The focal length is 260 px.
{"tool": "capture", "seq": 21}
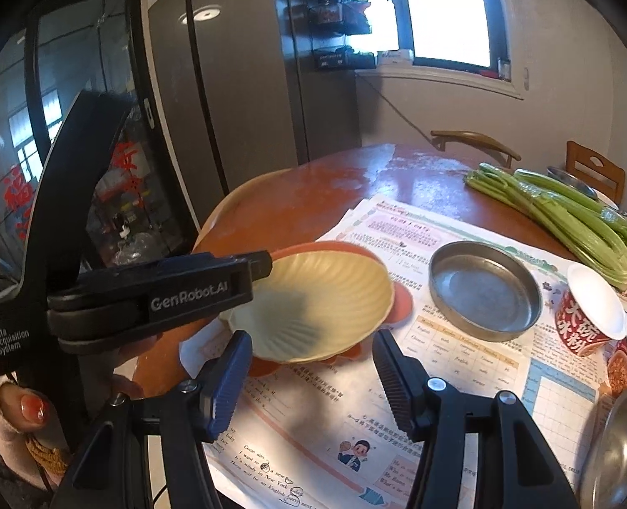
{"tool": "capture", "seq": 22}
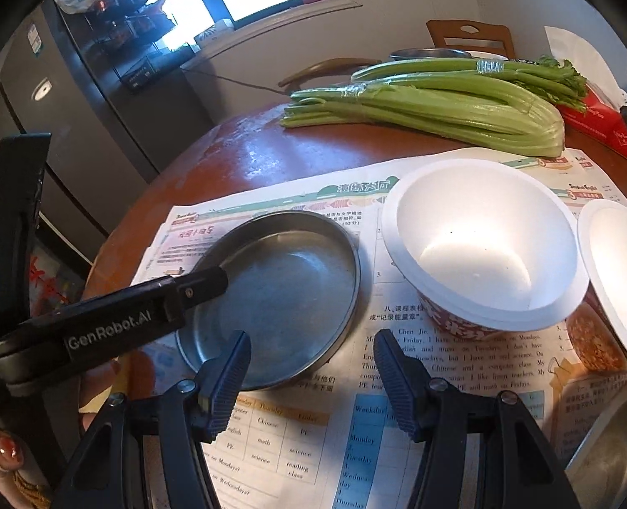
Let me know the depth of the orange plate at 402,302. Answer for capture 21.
Around 20.3 cm.
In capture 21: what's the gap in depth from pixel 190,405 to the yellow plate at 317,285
18.3 cm more distance.
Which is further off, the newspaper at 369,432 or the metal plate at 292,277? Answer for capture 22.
the metal plate
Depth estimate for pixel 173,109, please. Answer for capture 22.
It's about 87.5 cm away.
